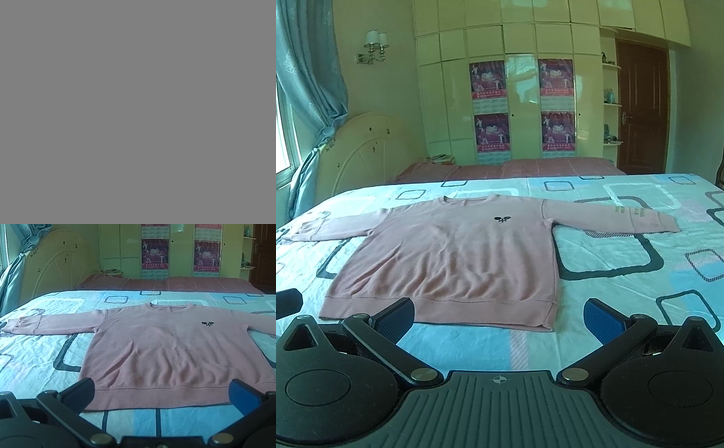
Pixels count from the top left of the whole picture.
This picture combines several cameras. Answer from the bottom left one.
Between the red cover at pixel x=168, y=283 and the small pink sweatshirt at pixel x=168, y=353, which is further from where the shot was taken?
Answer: The red cover
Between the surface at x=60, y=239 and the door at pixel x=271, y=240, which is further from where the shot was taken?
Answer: The door at pixel x=271, y=240
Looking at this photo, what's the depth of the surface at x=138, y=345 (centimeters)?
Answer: 58.6 cm
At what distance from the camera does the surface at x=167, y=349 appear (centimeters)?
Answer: 56.5 cm
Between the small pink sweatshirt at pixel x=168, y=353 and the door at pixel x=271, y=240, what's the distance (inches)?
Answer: 142.1 in
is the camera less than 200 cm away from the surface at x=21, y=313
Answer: Yes
